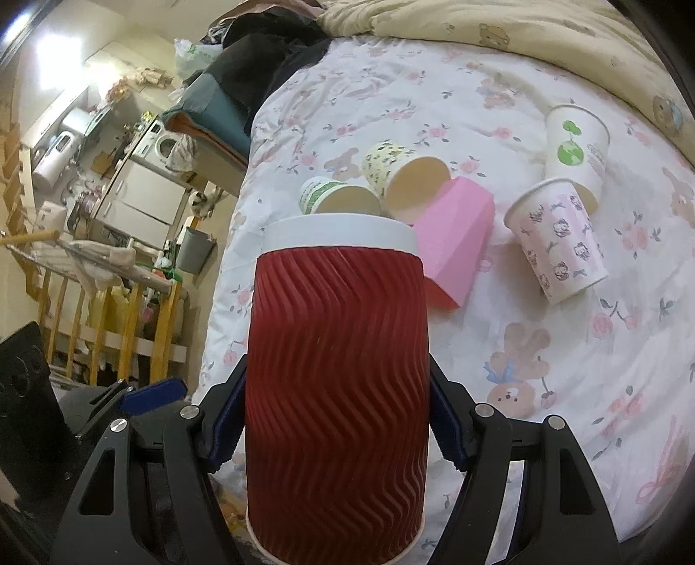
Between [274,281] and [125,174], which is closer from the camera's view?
[274,281]

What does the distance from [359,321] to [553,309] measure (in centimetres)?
17.6

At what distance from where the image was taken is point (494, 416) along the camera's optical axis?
6.7 cm

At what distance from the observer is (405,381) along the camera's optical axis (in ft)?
0.247

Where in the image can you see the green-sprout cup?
[575, 147]

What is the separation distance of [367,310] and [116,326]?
1942 millimetres

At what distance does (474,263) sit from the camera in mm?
174

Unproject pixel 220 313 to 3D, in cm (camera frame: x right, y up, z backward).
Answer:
(-16.0, -3.4, -34.4)

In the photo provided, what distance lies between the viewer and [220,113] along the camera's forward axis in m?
0.461

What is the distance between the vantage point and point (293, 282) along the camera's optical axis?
0.075 meters

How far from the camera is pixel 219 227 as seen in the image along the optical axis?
1.548m

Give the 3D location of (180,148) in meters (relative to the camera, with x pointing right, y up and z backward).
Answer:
(-0.525, 0.471, -0.695)

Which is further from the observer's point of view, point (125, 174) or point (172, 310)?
point (125, 174)

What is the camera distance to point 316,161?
36.1 cm

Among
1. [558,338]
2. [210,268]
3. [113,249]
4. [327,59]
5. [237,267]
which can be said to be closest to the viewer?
[558,338]

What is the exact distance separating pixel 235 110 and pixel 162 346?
1280 mm

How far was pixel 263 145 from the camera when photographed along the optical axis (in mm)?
467

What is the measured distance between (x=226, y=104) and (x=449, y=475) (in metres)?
0.737
